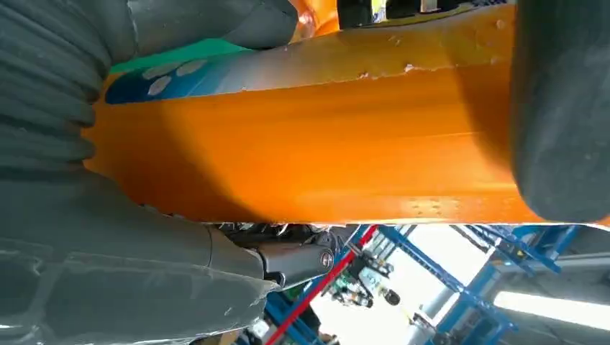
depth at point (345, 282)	13.1 ft
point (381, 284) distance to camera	13.2 ft
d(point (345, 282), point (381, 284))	1.6 ft
